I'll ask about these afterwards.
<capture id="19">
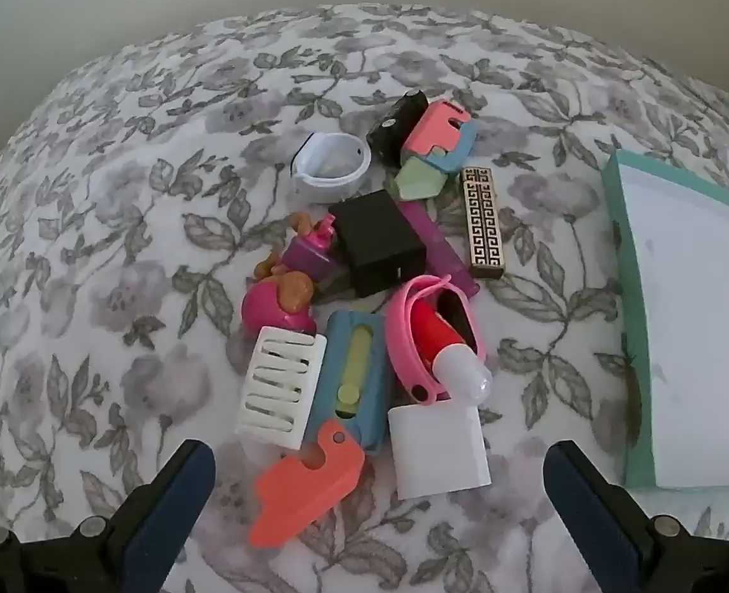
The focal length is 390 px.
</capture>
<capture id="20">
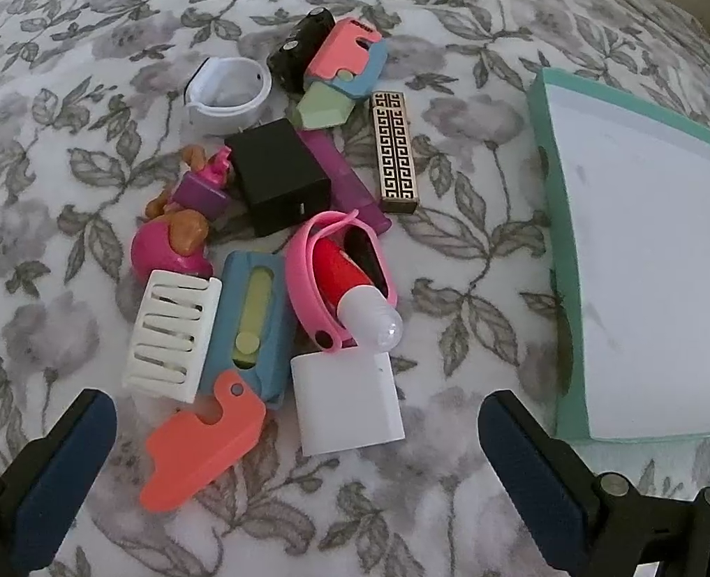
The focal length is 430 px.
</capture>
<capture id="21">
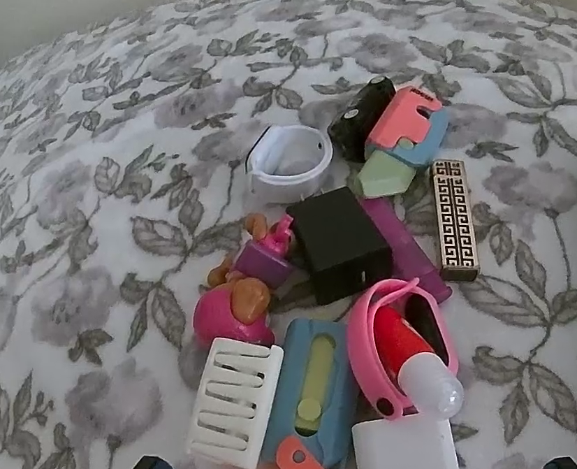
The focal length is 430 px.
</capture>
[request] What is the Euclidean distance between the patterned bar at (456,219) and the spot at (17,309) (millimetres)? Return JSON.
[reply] {"answer_mm": 308}
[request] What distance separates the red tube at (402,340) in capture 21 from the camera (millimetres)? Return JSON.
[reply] {"answer_mm": 167}
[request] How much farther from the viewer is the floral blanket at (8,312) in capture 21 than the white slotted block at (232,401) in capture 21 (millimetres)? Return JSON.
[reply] {"answer_mm": 115}
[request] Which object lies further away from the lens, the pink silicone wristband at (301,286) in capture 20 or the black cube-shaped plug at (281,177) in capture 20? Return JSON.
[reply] {"answer": "black cube-shaped plug"}
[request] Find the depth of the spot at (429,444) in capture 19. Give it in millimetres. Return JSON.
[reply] {"answer_mm": 161}
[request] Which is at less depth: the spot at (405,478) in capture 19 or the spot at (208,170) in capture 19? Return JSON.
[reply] {"answer": "spot at (405,478) in capture 19"}
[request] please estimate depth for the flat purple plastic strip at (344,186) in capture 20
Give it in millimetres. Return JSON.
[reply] {"answer_mm": 225}
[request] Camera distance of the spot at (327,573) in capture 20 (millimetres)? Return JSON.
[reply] {"answer_mm": 164}
